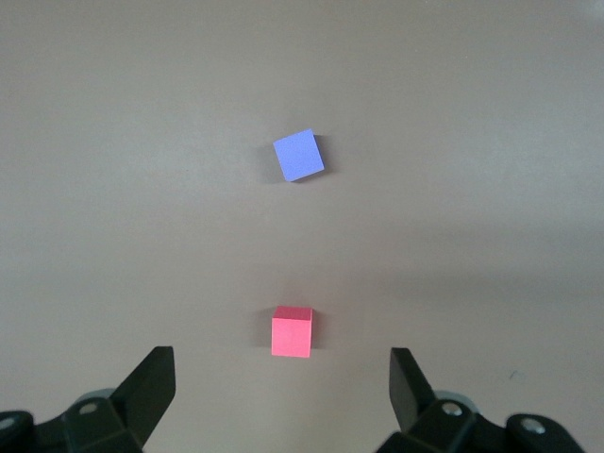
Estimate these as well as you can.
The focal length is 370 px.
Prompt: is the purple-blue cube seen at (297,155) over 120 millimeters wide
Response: nope

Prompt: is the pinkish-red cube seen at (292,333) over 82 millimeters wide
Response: nope

